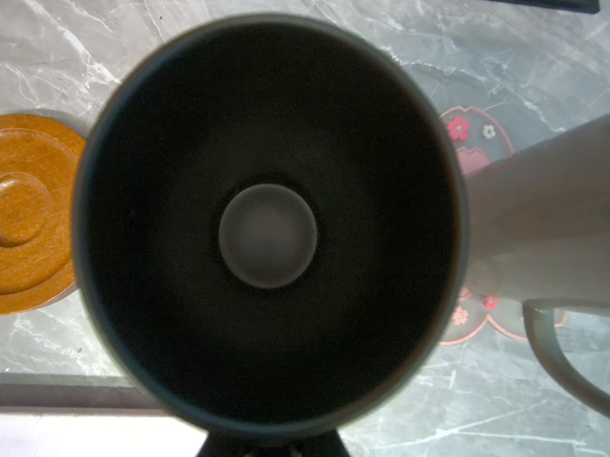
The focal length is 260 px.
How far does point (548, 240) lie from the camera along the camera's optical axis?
116 mm

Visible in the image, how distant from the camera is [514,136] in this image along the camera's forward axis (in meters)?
0.207

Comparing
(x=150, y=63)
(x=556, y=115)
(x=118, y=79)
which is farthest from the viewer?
(x=556, y=115)

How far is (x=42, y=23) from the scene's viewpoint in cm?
14.8

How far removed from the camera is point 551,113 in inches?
8.47

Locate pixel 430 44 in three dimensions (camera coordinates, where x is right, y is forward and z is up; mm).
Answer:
(92, 202, 130)

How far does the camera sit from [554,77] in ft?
0.720

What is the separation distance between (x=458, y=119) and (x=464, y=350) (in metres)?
0.149

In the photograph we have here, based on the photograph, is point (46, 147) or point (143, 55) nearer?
point (46, 147)

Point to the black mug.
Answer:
[269, 229]

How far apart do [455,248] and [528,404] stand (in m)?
0.189

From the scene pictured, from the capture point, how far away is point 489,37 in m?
0.213

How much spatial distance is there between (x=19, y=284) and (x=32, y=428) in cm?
7.4

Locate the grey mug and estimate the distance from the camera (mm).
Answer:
(557,221), 111 mm

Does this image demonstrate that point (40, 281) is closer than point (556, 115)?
Yes

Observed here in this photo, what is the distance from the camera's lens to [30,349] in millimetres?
130

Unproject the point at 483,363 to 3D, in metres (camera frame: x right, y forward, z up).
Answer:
(0.113, 0.184, -0.081)

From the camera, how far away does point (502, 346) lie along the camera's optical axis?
18.7 centimetres

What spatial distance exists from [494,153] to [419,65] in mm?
80
